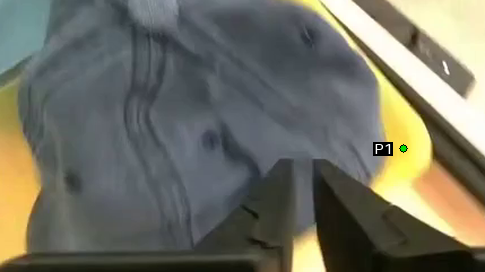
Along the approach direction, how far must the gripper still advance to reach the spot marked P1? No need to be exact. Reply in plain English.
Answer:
The spot marked P1 is 8cm ahead.
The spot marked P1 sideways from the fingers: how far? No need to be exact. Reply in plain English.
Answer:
6cm to the right to line up with the spot marked P1.
